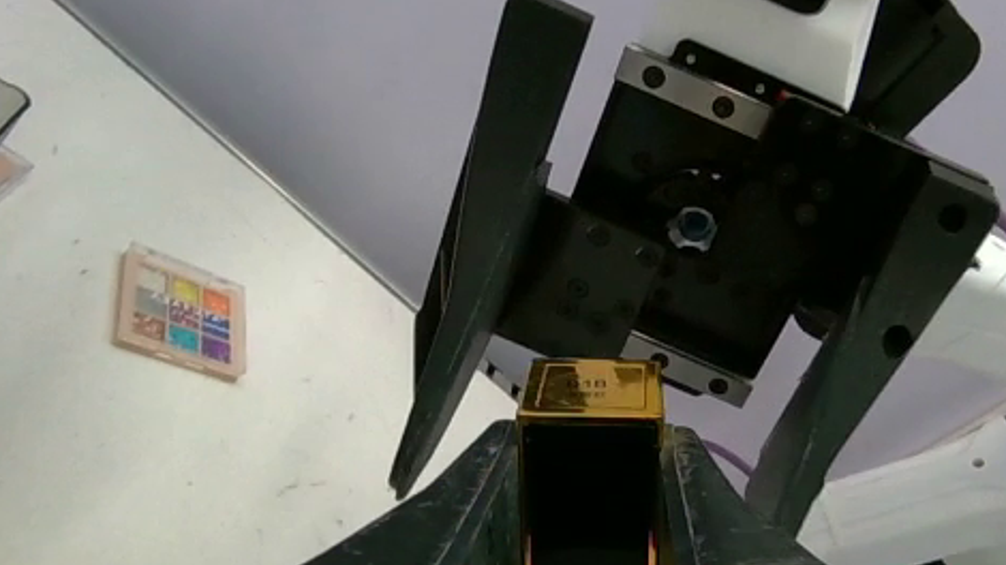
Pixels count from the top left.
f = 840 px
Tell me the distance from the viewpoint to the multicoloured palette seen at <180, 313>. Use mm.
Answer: 487
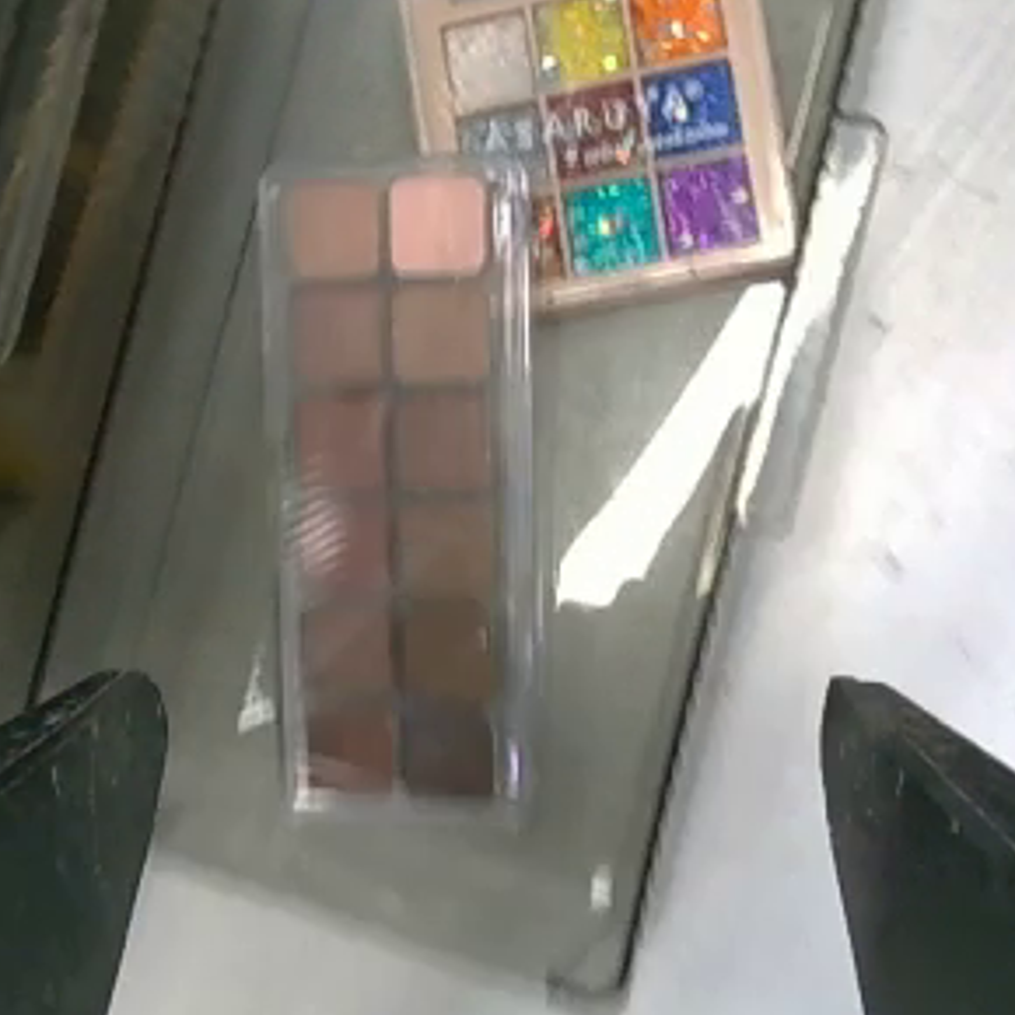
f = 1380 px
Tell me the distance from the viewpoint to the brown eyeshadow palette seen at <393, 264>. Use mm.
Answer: 269
